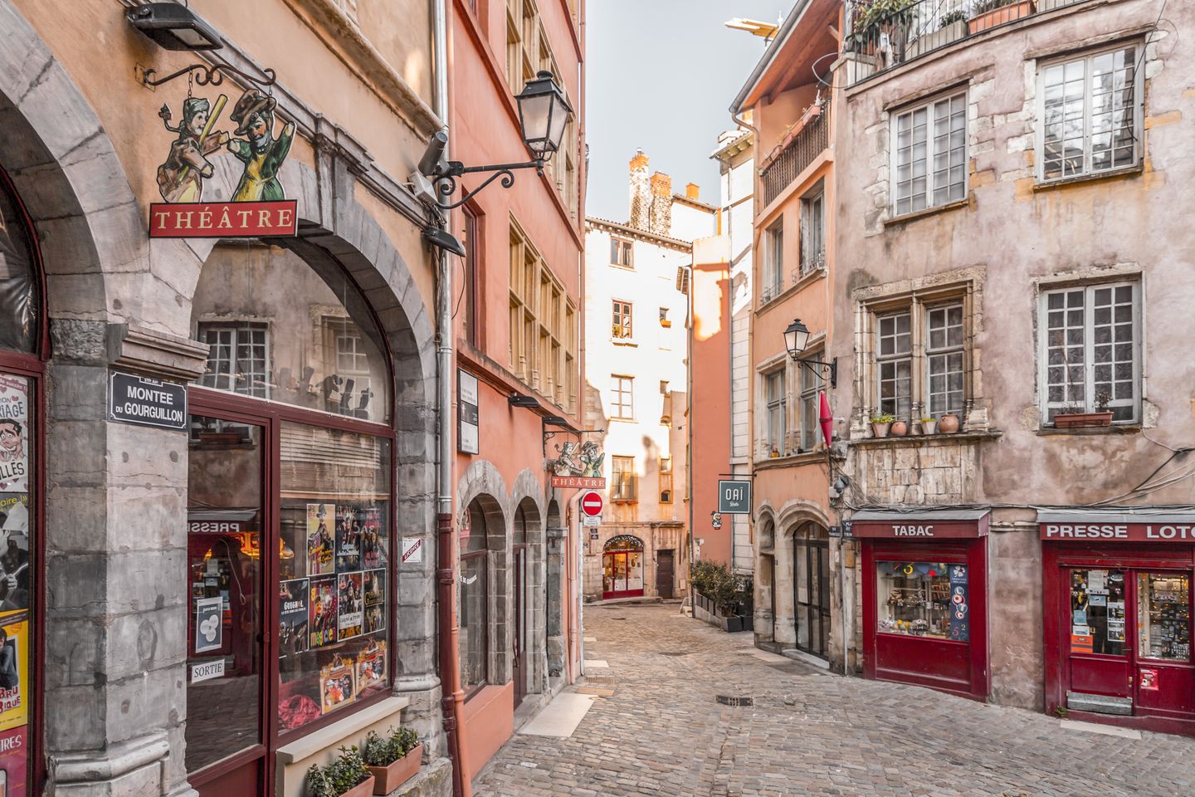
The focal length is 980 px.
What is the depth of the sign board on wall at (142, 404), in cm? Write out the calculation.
Opposite edges: (108, 394), (187, 404)
Physical size ≈ 31.3 cm
Size in the image = √((187 - 108)² + (404 - 394)²) = 80 px
Depth = focal length · physical size / size in the image = 980 · 31.3 / 80 = 383.4 cm
